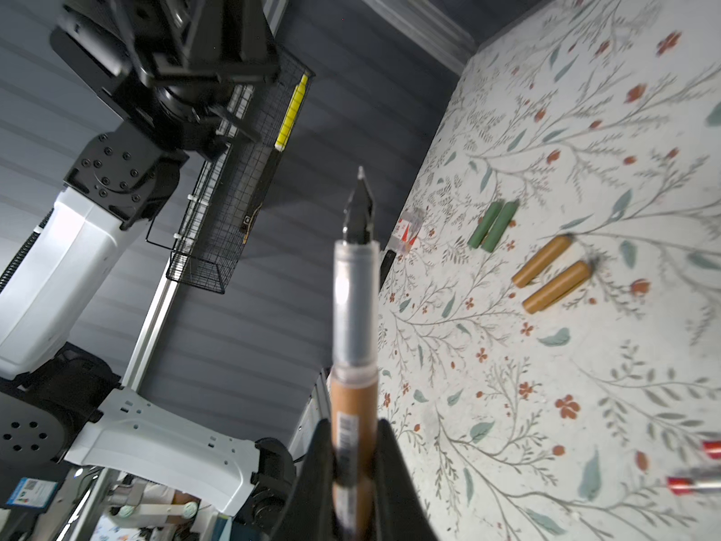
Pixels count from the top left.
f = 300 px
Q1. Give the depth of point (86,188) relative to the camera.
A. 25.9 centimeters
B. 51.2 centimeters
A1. A

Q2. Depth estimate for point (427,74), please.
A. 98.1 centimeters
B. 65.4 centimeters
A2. B

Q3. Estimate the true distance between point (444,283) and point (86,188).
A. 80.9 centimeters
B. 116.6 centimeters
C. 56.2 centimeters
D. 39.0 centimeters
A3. D

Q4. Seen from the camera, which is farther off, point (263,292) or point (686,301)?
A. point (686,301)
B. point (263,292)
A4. B

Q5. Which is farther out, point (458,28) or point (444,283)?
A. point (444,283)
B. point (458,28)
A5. B

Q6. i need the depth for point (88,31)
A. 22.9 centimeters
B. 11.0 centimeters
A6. A

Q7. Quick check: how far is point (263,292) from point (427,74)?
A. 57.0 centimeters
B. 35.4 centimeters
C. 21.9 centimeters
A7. A

